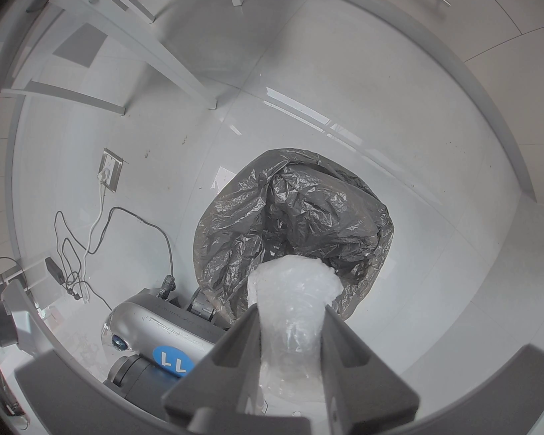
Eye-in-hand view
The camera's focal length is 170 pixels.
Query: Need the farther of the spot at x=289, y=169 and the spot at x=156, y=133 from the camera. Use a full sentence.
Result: Looking at the spot at x=289, y=169 and the spot at x=156, y=133, the one further back is the spot at x=156, y=133.
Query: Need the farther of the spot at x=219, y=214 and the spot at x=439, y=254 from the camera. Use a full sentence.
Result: Looking at the spot at x=219, y=214 and the spot at x=439, y=254, the one further back is the spot at x=439, y=254.
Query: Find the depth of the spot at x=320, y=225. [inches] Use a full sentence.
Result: The spot at x=320, y=225 lies at roughly 6.3 in from the camera.
